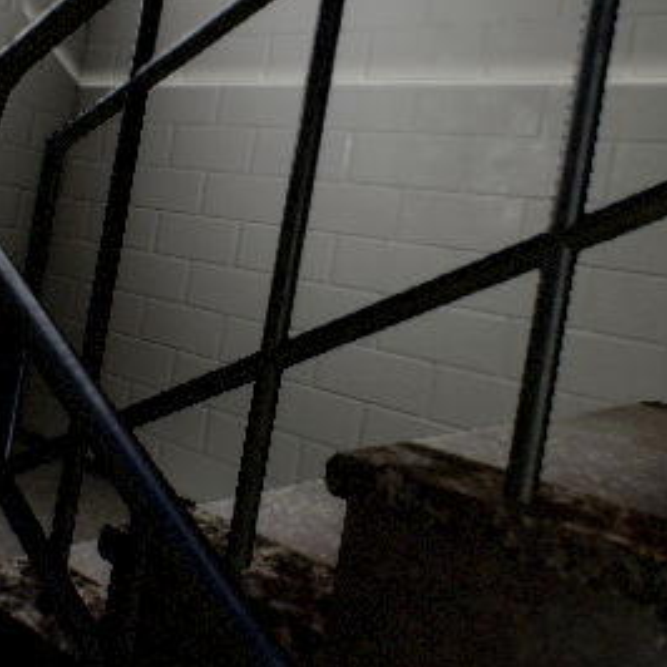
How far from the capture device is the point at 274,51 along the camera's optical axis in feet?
8.97

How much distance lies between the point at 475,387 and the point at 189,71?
5.24ft

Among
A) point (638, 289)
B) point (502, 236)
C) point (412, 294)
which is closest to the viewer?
point (412, 294)

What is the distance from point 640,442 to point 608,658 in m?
0.67

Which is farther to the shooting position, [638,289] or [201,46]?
[638,289]

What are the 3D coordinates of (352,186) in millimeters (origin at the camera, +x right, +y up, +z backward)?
(52, 480, -2563)

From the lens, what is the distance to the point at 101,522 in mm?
2476

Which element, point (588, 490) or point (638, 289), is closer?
point (588, 490)

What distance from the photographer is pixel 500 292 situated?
2.31 m

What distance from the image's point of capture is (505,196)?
2.31 meters

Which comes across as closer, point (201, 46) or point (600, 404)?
point (201, 46)

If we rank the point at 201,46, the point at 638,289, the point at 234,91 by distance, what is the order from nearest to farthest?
the point at 201,46
the point at 638,289
the point at 234,91

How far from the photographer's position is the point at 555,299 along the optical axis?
29.9 inches

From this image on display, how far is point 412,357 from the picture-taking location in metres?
2.45

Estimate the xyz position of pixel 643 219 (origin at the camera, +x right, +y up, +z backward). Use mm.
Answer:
(263, 103, -725)

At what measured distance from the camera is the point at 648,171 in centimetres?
212

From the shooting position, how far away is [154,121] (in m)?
3.03

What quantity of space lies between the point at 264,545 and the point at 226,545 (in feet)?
0.17

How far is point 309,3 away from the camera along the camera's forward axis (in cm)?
266

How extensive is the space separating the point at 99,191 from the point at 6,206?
14.8 inches

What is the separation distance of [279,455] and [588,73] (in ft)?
6.83

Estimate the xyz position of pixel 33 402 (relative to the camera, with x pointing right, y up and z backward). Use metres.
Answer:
(-1.29, -0.29, -3.34)

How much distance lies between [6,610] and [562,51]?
195 centimetres
